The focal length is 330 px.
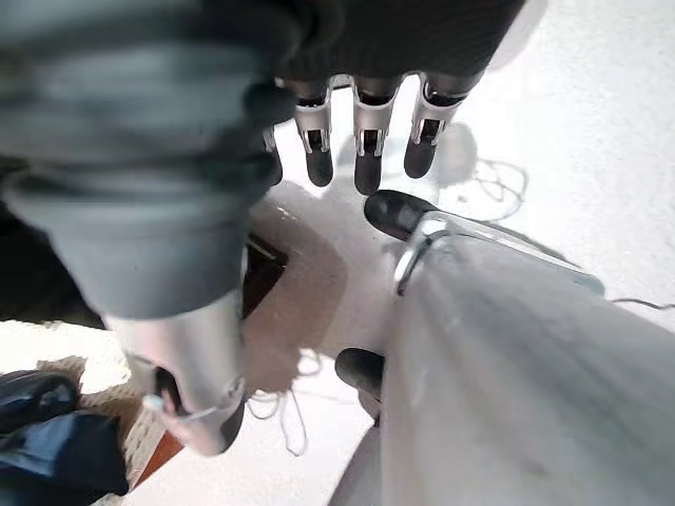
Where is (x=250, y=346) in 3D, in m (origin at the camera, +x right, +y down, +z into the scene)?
(-0.146, 0.159, 0.685)

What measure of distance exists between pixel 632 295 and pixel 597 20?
408 millimetres

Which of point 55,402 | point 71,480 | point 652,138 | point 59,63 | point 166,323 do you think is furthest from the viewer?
point 652,138

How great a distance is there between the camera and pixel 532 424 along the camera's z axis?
10.7 cm

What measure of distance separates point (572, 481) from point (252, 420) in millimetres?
723

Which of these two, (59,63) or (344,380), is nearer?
(59,63)

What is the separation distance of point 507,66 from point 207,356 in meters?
0.619

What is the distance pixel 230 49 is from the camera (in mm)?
46

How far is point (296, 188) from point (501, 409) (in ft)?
1.737

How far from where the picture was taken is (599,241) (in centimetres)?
51.6

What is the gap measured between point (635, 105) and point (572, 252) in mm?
223

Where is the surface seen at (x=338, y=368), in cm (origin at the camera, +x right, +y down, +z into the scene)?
(3.1, 18.6, 62.2)

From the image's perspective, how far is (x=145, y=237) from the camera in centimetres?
5.4

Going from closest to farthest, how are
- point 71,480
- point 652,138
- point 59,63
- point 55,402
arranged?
point 59,63
point 71,480
point 55,402
point 652,138

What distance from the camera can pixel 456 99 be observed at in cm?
12.0

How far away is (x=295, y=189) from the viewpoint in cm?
59.8

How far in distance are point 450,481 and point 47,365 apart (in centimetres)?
46.2

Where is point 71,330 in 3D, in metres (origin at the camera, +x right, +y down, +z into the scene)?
(-0.285, 0.070, 0.380)

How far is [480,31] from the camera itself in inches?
2.61

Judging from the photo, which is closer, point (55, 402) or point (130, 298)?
point (130, 298)

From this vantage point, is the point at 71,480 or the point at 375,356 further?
the point at 375,356

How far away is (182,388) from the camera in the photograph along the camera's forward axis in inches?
2.82

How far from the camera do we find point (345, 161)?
0.572 m
